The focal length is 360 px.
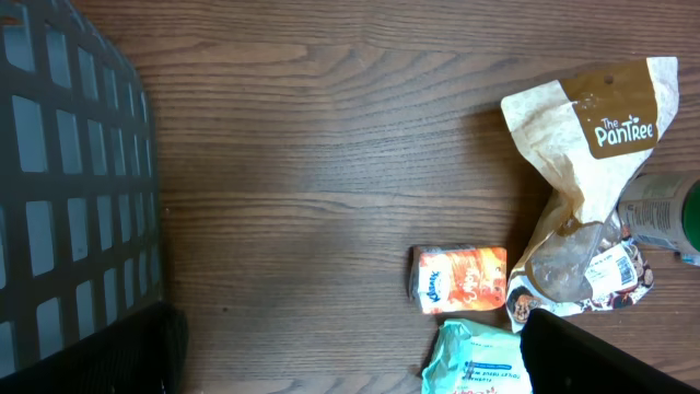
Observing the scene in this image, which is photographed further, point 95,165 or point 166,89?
point 166,89

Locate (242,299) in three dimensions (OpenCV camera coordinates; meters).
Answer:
(-0.092, 0.085, 0.299)

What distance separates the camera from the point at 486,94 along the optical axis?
12.35 inches

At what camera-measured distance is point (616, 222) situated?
0.315m

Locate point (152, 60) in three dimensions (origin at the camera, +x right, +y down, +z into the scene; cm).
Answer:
(-16.0, -11.0, 28.3)

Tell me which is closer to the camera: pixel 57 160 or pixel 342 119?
pixel 57 160

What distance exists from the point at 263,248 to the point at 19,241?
7.45 inches

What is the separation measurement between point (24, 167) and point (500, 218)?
1.045ft

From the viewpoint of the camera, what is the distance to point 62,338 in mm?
134

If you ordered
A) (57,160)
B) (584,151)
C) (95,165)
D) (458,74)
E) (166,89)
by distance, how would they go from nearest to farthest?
1. (57,160)
2. (95,165)
3. (584,151)
4. (166,89)
5. (458,74)

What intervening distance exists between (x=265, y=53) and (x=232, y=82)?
0.036 m

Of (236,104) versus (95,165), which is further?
(236,104)

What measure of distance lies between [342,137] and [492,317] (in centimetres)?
20.8

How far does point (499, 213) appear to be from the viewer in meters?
0.320

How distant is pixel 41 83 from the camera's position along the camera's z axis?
0.434ft

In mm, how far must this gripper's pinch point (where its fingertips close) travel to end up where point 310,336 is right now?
231

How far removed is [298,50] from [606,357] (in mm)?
290

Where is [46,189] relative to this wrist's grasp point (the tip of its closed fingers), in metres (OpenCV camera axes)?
(-0.112, -0.037, 0.035)

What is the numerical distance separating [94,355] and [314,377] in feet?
0.903

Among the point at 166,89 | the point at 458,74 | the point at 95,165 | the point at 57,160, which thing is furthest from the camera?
the point at 458,74

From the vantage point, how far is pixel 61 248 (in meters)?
0.138

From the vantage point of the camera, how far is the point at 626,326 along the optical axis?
33.8 cm

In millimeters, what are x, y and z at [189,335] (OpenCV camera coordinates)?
(-135, 115, 296)

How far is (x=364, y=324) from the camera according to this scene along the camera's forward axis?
1.021 feet

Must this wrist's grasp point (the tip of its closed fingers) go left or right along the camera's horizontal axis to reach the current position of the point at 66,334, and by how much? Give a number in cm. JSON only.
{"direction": "left", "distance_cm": 11.0}

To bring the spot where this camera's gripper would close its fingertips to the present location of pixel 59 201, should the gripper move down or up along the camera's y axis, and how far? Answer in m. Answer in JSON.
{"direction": "up", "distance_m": 0.032}

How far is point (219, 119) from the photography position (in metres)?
0.291
